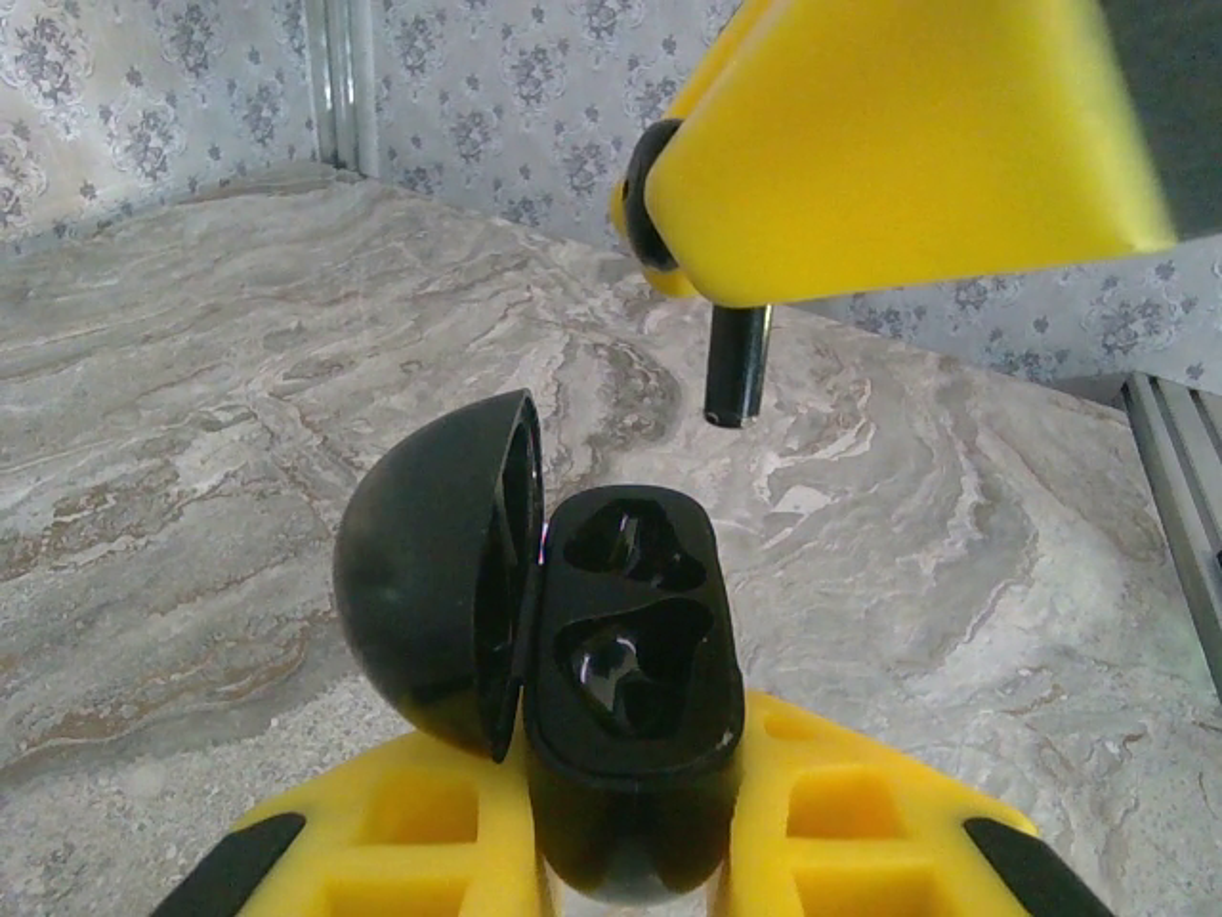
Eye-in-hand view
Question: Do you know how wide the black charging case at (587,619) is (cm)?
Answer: ~4.5 cm

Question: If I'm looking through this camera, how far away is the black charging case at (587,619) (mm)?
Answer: ~75 mm

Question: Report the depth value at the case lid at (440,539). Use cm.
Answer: ~6.2 cm

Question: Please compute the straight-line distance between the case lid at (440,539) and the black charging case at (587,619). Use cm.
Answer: ~1.9 cm

